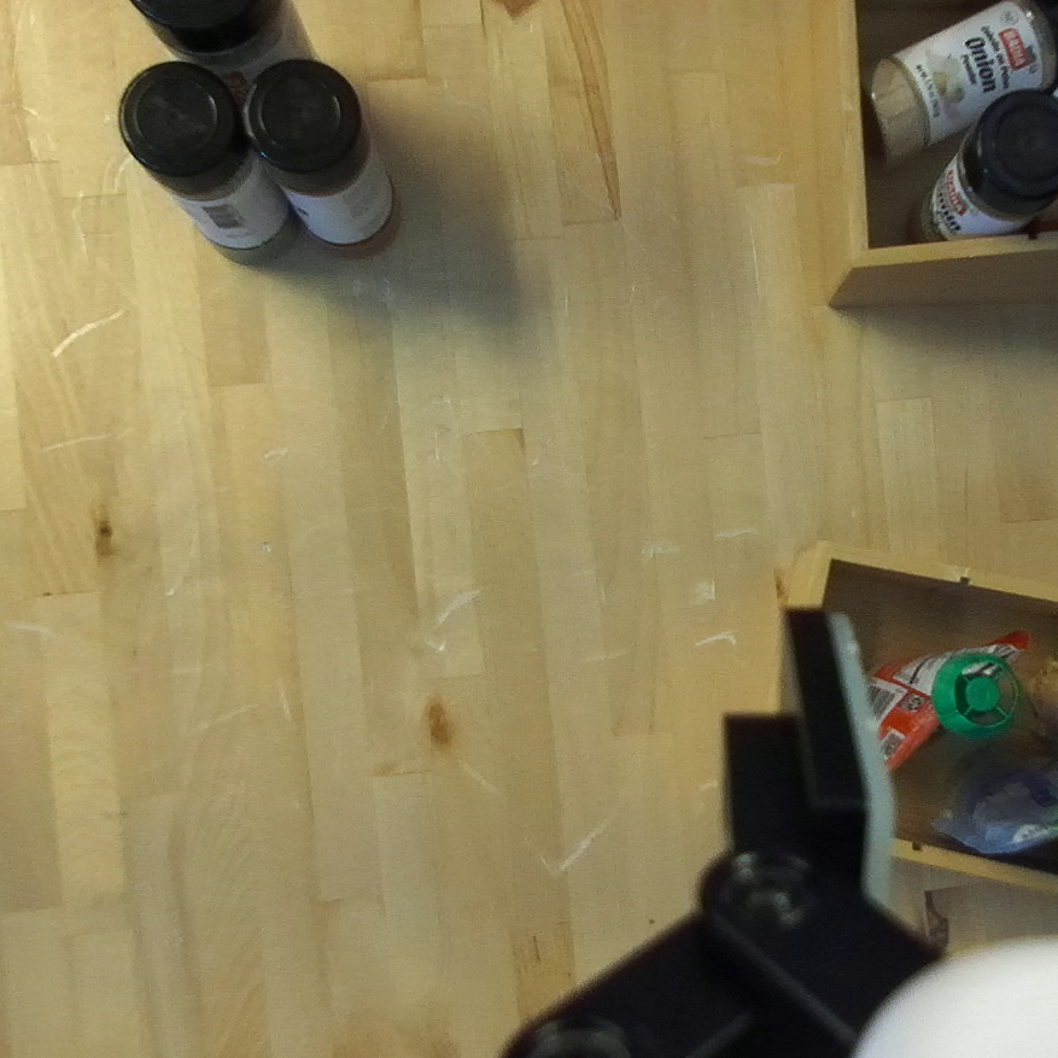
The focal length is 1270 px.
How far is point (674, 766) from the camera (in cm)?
59.8
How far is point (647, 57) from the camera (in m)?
0.604
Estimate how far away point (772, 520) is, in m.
0.605
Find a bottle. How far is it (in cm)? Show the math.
Pixel: (300, 115)
Endpoints: (272, 178), (370, 141)
Apparent size = √((370 − 272)² + (178 − 141)²) = 105 px
Real size ≈ 4.1 cm
Depth = focal length × real size ÷ apparent size = 1270 × 4.1 ÷ 105 = 49.6 cm
